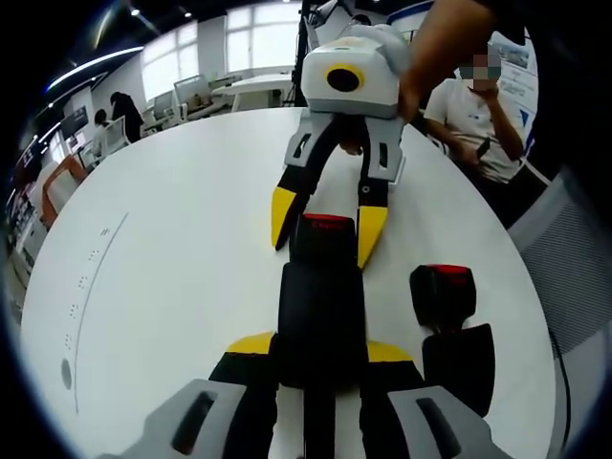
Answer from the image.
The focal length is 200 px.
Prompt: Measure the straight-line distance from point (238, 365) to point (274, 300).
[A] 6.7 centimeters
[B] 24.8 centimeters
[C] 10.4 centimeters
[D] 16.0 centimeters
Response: [A]

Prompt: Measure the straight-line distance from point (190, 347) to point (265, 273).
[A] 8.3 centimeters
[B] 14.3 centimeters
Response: [A]

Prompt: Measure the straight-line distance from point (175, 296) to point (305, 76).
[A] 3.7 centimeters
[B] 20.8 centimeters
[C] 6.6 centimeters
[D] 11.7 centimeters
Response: [B]

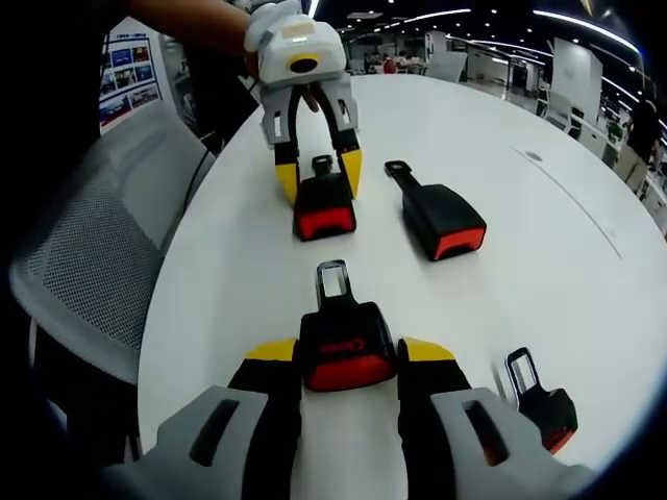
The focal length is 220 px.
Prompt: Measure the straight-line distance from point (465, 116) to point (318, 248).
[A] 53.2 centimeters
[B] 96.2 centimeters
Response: [A]

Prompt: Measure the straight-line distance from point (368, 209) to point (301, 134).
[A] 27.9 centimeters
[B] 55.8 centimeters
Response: [A]

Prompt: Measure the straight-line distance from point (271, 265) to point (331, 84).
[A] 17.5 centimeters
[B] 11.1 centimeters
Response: [A]

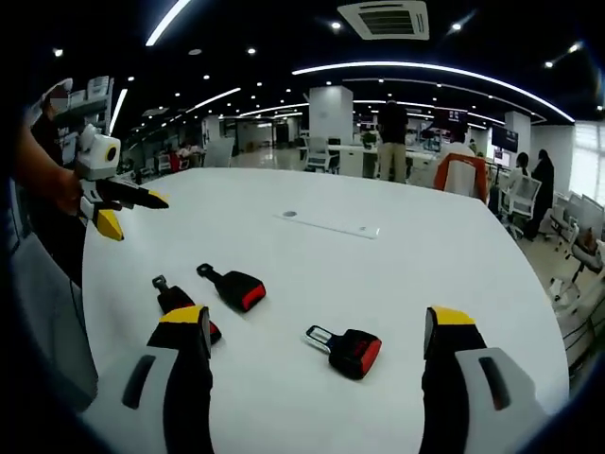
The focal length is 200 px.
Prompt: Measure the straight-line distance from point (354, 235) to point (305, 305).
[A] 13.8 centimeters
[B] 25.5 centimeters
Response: [B]

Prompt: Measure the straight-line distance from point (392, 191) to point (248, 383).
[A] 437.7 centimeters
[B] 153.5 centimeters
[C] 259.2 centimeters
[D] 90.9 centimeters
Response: [D]

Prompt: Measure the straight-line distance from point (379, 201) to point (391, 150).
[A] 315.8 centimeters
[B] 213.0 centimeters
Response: [B]

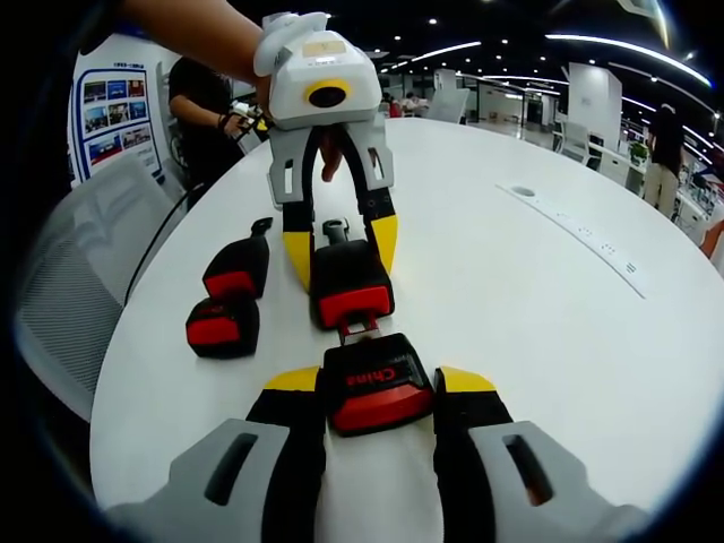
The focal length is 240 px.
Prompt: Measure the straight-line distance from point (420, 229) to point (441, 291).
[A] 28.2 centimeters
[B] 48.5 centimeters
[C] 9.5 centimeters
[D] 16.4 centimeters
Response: [C]

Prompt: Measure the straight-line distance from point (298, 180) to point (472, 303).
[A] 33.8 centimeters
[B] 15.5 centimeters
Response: [B]

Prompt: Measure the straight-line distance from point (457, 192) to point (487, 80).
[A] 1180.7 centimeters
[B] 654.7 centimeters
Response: [B]

